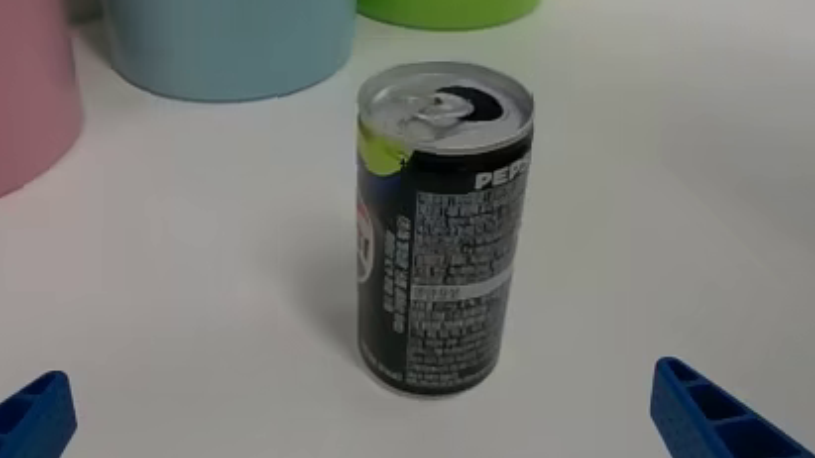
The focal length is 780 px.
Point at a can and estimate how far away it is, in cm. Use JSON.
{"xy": [441, 193], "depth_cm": 21.8}
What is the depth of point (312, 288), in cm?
31.0
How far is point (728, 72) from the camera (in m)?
0.467
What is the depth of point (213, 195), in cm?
36.4
